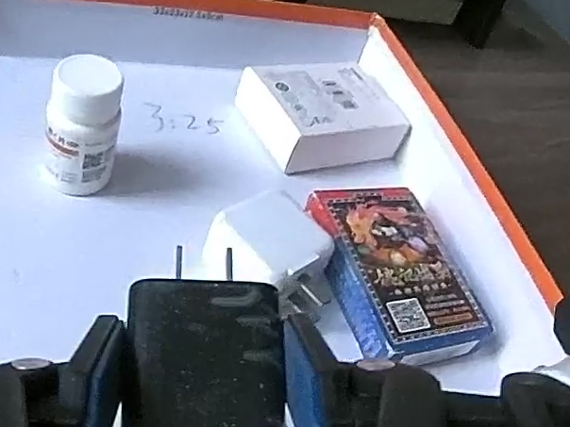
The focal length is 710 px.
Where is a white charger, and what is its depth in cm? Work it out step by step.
Position in the image: (261, 237)
Edge pixels: (213, 218), (323, 268)
Apparent size = sqrt((323 - 213)**2 + (268 - 218)**2) = 121 px
True size ~ 5.0 cm
Distance from the camera = focal length * true size / apparent size = 710 * 5.0 / 121 = 29.3 cm
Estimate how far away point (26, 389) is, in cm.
10.2
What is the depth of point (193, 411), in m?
0.14
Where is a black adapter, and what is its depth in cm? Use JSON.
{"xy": [204, 360], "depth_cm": 14.2}
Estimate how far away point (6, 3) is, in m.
0.36
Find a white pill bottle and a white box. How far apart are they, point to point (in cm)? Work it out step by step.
White pill bottle: pixel (83, 113), depth ~ 28.9 cm
White box: pixel (313, 118), depth ~ 36.0 cm
Offset across the image ~ 10.6 cm
Depth offset = 36.0 - 28.9 = 7.1 cm
Distance = sqrt(offset across the image**2 + depth offset**2) = sqrt(10.6**2 + 7.1**2) = 12.8 cm
